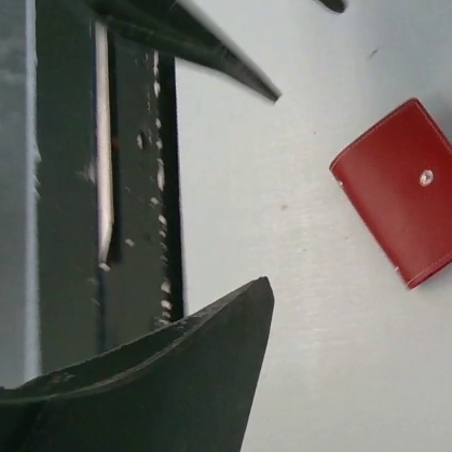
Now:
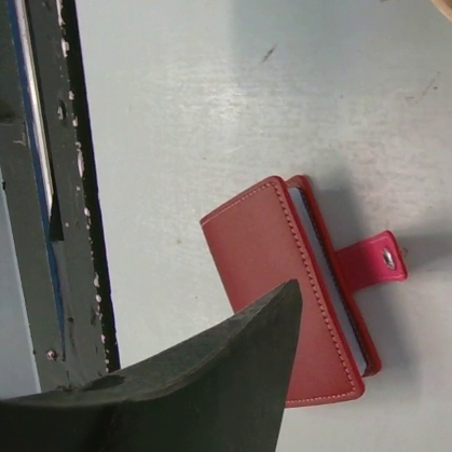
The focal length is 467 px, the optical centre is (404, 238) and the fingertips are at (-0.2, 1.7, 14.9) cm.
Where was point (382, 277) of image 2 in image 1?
out of view
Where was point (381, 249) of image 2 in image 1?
out of view
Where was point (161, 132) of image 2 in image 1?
[267, 126]
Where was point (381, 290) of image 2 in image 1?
out of view
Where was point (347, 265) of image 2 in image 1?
out of view
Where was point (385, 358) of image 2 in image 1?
out of view
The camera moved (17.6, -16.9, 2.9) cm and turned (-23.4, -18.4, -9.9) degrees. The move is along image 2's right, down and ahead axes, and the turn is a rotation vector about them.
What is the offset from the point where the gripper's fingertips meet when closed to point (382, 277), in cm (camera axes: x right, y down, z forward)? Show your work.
Same point in image 1: out of view, so can't triangulate
Depth by eye ≈ 20.5 cm
Right of the camera = (x - centre x) * depth / focal length = (382 - 404) * 20.5 / 467 = -1.0 cm
Down from the camera = (y - centre y) * depth / focal length = (277 - 238) * 20.5 / 467 = 1.7 cm
From the fingertips = (right, down, depth) - fingertips = (-1.0, 1.7, 20.5) - (-0.2, 1.7, 14.9) = (-0.8, 0.0, 5.6) cm
Between the fingers? no
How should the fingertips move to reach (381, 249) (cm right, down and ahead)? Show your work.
Same point in image 1: out of view, so can't triangulate
Depth by eye ≈ 19.4 cm
Right of the camera = (x - centre x) * depth / focal length = (381 - 404) * 19.4 / 467 = -1.0 cm
Down from the camera = (y - centre y) * depth / focal length = (249 - 238) * 19.4 / 467 = 0.5 cm
From the fingertips = (right, down, depth) - fingertips = (-1.0, 0.5, 19.4) - (-0.2, 1.7, 14.9) = (-0.8, -1.2, 4.5) cm
Between the fingers? no
